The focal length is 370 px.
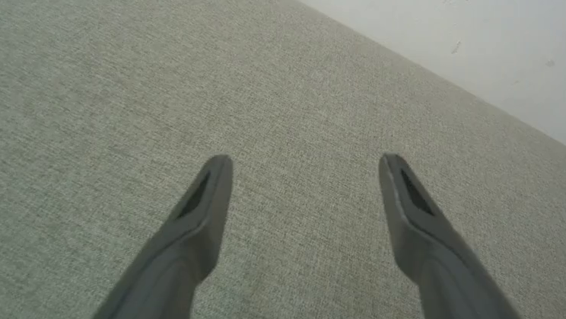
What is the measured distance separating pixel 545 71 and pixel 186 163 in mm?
522

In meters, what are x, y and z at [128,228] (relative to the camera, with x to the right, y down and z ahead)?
(-0.068, 0.030, 0.179)

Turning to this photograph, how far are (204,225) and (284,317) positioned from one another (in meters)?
0.113

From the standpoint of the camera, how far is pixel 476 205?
0.250 metres

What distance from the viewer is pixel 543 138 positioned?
1.133 ft

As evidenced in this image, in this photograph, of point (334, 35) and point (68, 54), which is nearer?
point (68, 54)

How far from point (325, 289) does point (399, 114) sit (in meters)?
0.164

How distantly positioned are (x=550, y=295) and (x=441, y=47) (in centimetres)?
38.5

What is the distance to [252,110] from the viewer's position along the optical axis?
24.3cm

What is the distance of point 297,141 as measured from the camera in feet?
0.775

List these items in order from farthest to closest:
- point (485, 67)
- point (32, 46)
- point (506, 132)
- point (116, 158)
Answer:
point (485, 67) > point (506, 132) > point (32, 46) > point (116, 158)

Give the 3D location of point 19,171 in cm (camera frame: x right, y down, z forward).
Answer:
(-11.8, 0.5, 18.0)

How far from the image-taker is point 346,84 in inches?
11.74

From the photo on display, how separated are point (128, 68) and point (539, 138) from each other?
361 mm

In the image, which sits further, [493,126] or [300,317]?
[493,126]

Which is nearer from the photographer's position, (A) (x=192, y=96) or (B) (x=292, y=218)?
(B) (x=292, y=218)

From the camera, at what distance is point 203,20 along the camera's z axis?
11.58 inches

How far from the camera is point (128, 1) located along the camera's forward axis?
11.00 inches

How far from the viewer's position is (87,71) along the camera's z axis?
22.3 centimetres

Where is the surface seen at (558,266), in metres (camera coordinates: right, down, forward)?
(0.179, 0.071, 0.237)

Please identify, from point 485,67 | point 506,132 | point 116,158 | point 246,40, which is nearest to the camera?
point 116,158

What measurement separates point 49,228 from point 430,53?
1.661 feet

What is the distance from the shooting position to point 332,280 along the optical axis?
190 millimetres
